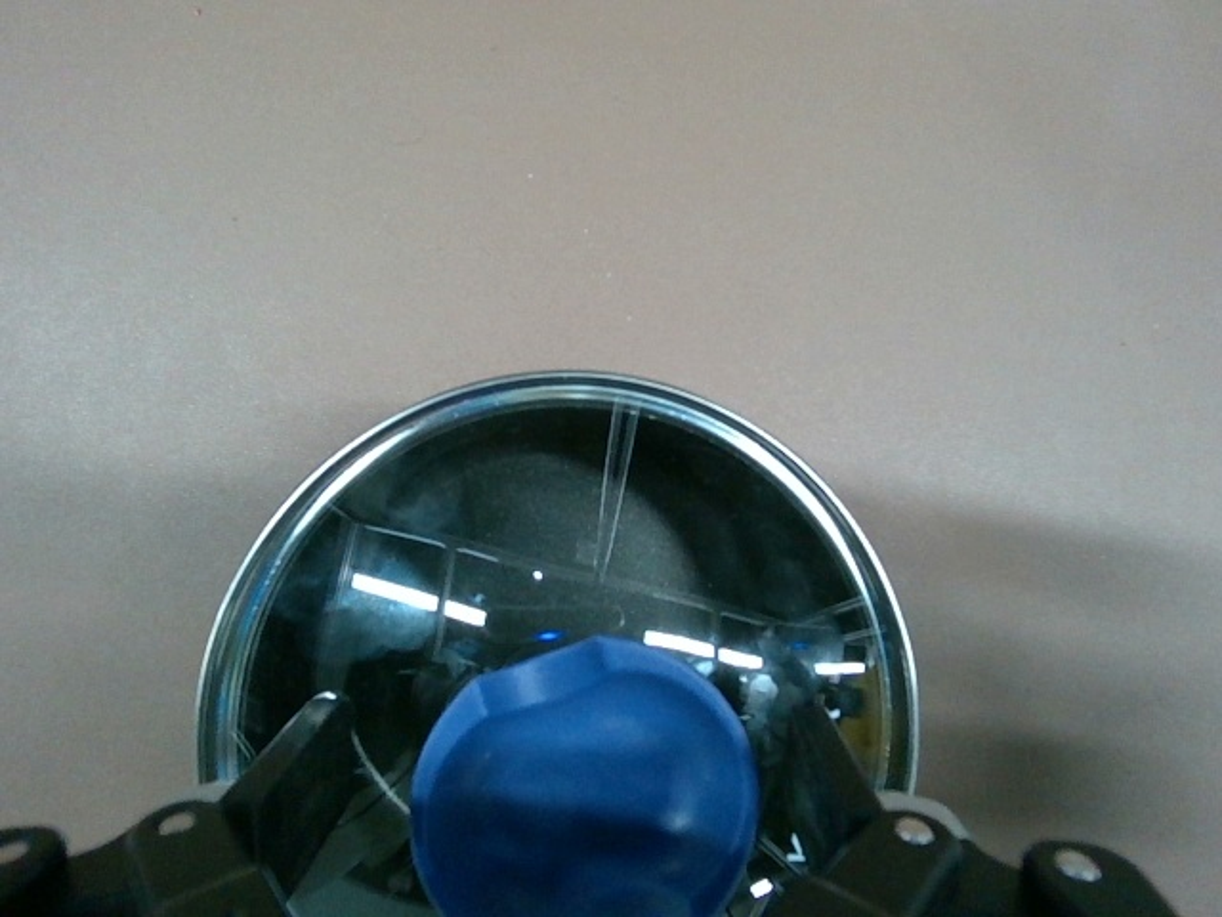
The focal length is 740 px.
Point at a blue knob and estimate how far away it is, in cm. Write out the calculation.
Position in the image: (583, 784)
Opposite edges: (415, 777), (755, 777)
Size in the image = 755 − 415 = 340 px
Real size ≈ 5.9 cm
Depth = focal length × real size / size in the image = 740 × 5.9 / 340 = 12.8 cm
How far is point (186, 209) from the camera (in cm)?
25.5
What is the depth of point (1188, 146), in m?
0.30
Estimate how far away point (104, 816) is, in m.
0.24
